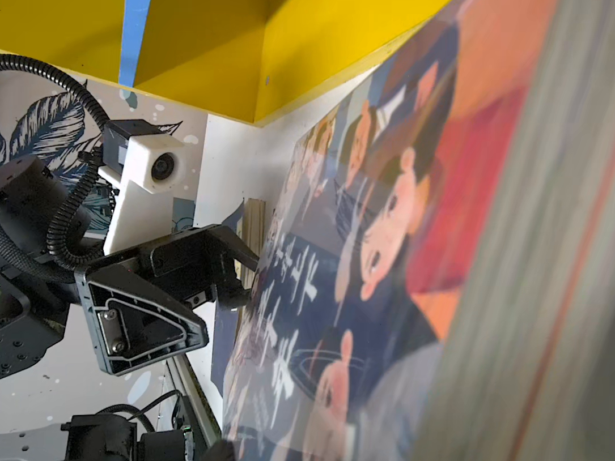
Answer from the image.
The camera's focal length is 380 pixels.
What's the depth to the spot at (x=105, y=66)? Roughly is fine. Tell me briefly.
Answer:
It's 37 centimeters away.
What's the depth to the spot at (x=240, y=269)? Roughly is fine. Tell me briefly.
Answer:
It's 34 centimeters away.
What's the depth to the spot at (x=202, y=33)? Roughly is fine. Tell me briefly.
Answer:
It's 40 centimeters away.
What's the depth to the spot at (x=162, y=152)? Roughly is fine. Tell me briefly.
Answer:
It's 26 centimeters away.
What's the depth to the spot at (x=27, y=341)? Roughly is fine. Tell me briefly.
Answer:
It's 32 centimeters away.
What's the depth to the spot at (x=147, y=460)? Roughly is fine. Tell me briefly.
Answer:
It's 47 centimeters away.
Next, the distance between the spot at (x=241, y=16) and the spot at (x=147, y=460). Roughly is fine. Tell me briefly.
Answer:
It comes to 49 centimeters.
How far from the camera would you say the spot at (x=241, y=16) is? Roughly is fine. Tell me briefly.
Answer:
Somewhere near 42 centimeters.
